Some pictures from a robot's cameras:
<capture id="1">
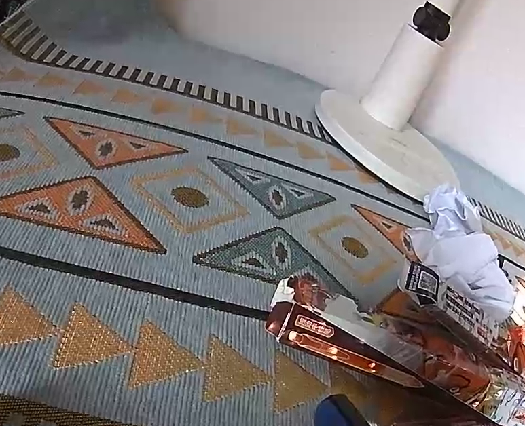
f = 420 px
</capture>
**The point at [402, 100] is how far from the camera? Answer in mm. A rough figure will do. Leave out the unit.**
377

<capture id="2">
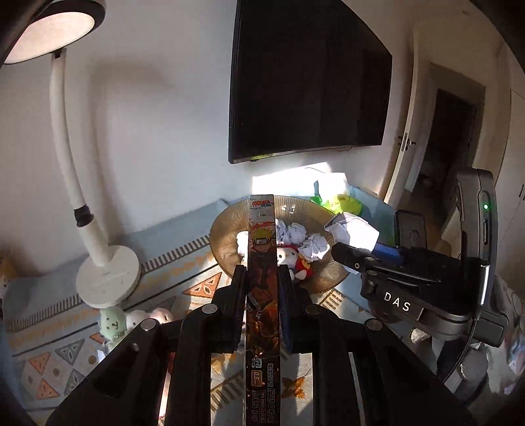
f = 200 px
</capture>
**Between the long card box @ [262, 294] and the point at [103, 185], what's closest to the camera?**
long card box @ [262, 294]

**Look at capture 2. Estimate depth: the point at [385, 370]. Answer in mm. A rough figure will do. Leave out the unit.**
40

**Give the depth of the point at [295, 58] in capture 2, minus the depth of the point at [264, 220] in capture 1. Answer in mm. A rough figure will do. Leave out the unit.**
121

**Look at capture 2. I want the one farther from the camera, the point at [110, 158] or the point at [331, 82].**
point at [331, 82]

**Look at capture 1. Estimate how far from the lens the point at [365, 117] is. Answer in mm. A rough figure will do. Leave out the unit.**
379

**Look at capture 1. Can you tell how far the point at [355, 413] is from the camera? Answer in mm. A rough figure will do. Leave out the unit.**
96

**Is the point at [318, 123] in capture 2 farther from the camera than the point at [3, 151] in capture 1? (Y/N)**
Y

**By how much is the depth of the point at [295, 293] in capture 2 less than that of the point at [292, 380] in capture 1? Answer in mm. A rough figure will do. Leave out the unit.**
65

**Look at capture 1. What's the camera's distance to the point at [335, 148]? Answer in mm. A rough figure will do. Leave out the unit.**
333

